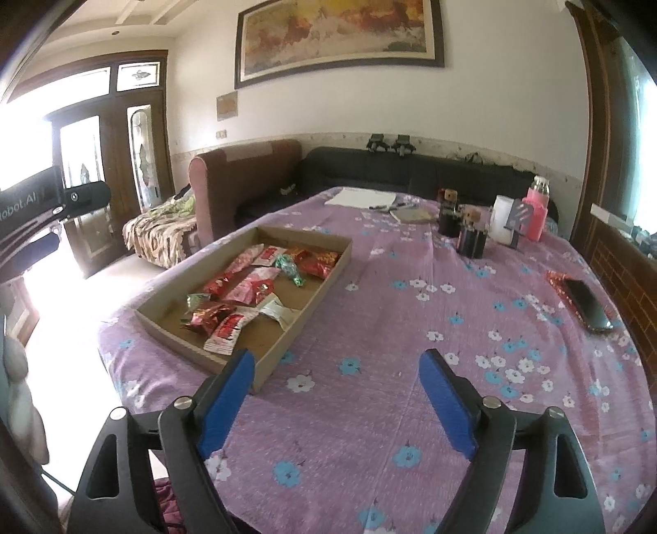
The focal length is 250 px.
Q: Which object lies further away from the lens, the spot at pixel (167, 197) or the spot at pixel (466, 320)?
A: My answer is the spot at pixel (167, 197).
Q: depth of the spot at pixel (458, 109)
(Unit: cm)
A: 131 centimetres from the camera.
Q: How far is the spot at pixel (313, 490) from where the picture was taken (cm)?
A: About 14 centimetres from the camera.
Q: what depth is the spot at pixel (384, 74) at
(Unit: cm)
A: The camera is 137 centimetres from the spot at pixel (384, 74).
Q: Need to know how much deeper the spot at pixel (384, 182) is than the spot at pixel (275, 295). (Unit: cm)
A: That's about 125 centimetres.
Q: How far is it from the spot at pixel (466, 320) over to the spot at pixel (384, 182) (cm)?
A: approx 147 centimetres
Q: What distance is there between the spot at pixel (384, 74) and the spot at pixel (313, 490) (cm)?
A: They're about 212 centimetres apart.
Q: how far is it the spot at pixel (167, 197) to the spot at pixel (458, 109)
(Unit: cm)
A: Best guess: 343 centimetres.
